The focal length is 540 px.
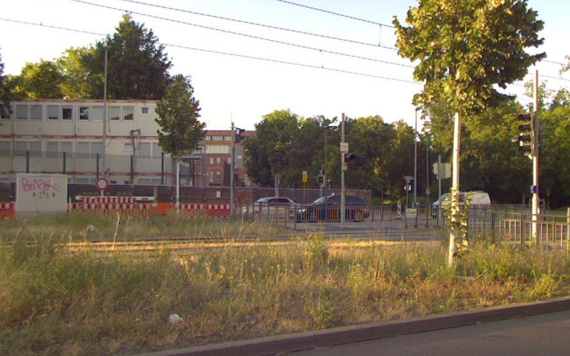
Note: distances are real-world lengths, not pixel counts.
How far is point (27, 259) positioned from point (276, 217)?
14.8 meters

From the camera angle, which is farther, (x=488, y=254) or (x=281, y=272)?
(x=488, y=254)

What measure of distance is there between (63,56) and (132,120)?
101 feet

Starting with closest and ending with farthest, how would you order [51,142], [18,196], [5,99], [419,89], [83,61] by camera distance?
[419,89] < [18,196] < [5,99] < [51,142] < [83,61]

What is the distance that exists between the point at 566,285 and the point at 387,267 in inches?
96.9

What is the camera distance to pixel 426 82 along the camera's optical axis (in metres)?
9.83

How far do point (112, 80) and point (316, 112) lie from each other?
28806 mm

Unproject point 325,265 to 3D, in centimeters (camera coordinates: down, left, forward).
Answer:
(133, -64, 855)

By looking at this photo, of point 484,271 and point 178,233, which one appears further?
point 178,233

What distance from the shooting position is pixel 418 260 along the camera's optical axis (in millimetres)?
9504

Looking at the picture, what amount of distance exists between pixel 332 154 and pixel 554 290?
44.8 meters

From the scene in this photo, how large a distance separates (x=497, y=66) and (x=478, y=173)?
63.0 meters

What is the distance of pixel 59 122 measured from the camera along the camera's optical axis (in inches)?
1668

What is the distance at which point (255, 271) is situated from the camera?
791 cm

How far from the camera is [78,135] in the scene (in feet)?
139

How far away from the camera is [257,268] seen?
7348 mm

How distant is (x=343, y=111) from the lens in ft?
233

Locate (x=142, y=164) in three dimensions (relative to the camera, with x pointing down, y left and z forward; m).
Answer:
(-1.00, 11.43, 42.65)

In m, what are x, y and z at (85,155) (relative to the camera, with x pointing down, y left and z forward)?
(-1.73, 15.94, 42.38)

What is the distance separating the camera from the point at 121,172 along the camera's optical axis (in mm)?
42484

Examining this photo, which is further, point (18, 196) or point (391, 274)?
point (18, 196)

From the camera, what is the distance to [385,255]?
8.79m

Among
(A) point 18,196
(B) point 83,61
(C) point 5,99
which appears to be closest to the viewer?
(A) point 18,196
